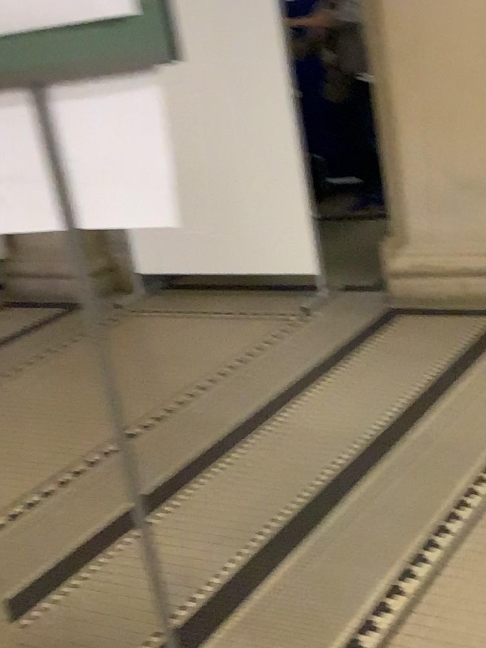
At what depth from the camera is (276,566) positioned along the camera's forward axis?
9.29 ft

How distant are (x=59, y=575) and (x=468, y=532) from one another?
1.18 meters

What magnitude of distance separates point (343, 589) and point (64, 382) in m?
2.35

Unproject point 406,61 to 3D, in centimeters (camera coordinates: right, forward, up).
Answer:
(73, 460, 118)

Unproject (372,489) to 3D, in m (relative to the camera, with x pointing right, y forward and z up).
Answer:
(0.40, 3.17, -0.52)

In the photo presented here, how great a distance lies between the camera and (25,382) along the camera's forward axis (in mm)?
4727

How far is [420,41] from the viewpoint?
14.9 ft

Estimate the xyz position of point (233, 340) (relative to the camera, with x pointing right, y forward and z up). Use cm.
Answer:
(-5, 485, -8)

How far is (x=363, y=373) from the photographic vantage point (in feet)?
13.7

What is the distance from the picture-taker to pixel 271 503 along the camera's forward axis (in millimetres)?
3201

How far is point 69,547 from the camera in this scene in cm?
316

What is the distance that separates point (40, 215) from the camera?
1644mm

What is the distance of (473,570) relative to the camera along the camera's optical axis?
104 inches

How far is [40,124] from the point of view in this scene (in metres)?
1.59
